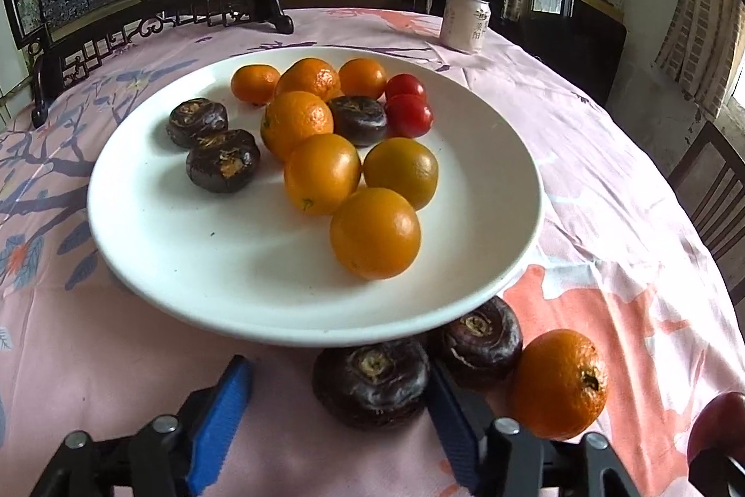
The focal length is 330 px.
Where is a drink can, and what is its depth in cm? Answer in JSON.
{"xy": [467, 14], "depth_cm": 30.9}
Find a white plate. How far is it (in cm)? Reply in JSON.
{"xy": [238, 265], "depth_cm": 14.0}
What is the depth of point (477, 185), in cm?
17.5
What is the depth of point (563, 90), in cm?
30.5
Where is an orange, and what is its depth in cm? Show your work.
Pixel: (375, 231)
Endpoints: (340, 206), (412, 262)
Apparent size = √((412 - 340)² + (262 - 206)²) = 91 px
Physical size ≈ 3.5 cm
Depth = focal length × physical size / apparent size = 330 × 3.5 / 91 = 12.7 cm
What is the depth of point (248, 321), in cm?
9.9
